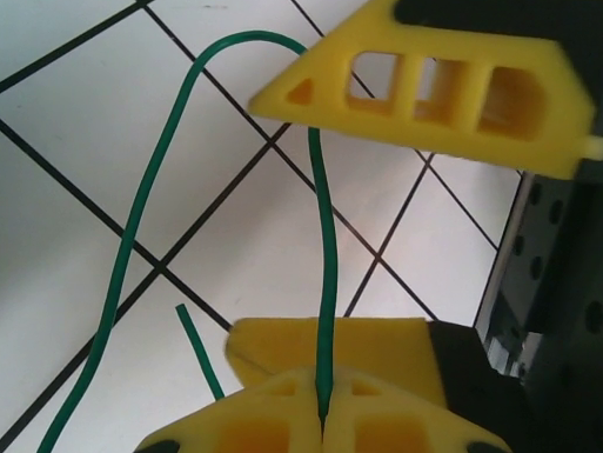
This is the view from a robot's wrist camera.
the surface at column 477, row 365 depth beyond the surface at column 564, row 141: 0.055 metres
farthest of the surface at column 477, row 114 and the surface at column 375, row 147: the surface at column 375, row 147
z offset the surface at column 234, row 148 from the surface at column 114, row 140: 0.038 metres
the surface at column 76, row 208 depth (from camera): 0.203 metres
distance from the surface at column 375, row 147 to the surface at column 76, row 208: 0.198 metres
